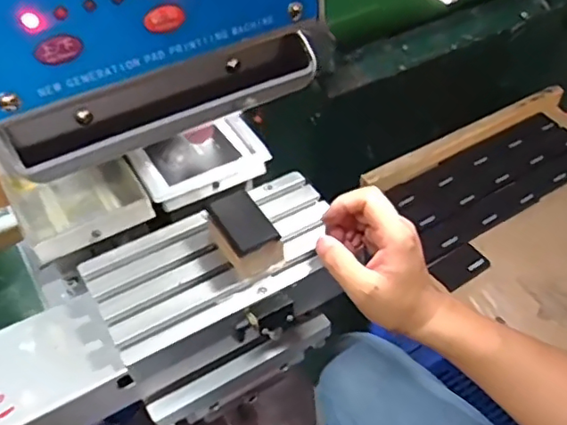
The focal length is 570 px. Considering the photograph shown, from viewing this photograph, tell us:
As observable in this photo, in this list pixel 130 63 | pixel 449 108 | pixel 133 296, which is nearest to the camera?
pixel 130 63

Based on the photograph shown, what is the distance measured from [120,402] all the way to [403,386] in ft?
0.969

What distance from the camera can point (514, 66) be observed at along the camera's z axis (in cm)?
131.2

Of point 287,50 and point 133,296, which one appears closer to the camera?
point 287,50

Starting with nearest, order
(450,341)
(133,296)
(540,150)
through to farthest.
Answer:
(450,341) → (133,296) → (540,150)

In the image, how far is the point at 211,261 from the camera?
0.547 metres

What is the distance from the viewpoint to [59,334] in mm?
525

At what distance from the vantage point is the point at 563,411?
1.457ft

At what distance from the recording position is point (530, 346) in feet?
1.551

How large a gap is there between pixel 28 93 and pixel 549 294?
23.88 inches

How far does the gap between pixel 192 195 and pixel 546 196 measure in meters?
0.492

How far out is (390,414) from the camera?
0.598 m

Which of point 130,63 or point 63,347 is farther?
point 63,347

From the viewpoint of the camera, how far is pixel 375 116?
1226 millimetres

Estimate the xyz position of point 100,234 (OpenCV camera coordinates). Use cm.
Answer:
(-17.0, 2.3, 55.7)

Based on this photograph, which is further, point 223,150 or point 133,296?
point 223,150

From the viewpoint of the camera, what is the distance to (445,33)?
123.4 cm

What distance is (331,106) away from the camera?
3.818 ft

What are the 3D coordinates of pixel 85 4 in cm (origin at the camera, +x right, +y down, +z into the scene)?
(-8.4, -8.9, 26.8)

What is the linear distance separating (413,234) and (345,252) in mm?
60

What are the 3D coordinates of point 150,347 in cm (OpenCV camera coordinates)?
(-11.2, 11.5, 48.6)

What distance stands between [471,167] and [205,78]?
0.542 meters

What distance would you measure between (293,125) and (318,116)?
5.3 centimetres
